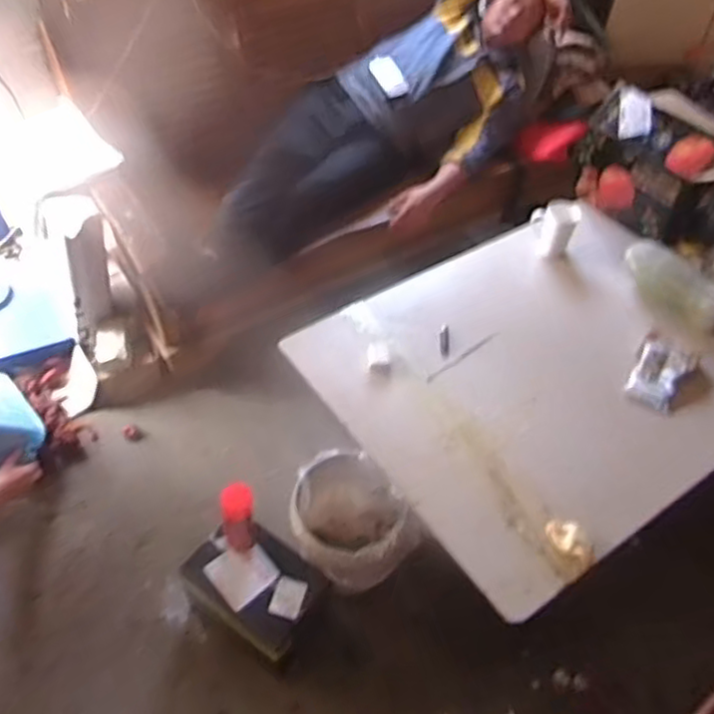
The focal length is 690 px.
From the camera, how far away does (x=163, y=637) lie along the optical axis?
1517mm

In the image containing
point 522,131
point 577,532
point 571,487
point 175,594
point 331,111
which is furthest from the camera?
point 522,131

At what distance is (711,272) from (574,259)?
35.7cm

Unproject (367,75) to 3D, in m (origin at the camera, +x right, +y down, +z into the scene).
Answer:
(0.031, -0.846, 2.060)

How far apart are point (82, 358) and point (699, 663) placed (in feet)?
5.75

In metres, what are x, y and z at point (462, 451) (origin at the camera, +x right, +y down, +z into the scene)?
(0.213, 0.191, 1.392)

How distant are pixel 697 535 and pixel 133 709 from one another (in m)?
1.35

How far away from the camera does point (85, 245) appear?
1.77 m

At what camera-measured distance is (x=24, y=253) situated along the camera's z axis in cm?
217.5

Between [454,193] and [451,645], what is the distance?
129.5cm

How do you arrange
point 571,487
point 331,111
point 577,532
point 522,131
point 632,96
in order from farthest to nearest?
point 522,131 → point 331,111 → point 632,96 → point 571,487 → point 577,532

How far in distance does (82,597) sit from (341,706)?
0.64 metres

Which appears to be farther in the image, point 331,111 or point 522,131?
point 522,131

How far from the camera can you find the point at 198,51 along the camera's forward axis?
77.22 inches

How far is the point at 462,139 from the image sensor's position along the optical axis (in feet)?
7.01

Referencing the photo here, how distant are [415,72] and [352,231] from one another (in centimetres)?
52.8

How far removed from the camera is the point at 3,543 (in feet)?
5.40

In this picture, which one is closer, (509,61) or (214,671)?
(214,671)

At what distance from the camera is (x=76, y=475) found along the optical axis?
1.78 metres

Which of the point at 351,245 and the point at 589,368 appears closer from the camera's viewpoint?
the point at 589,368

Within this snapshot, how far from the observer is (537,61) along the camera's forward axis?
7.121 feet

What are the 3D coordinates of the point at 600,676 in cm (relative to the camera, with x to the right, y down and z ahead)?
(55.4, 72.7, 156.0)

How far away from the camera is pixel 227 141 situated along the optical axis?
212.6 centimetres
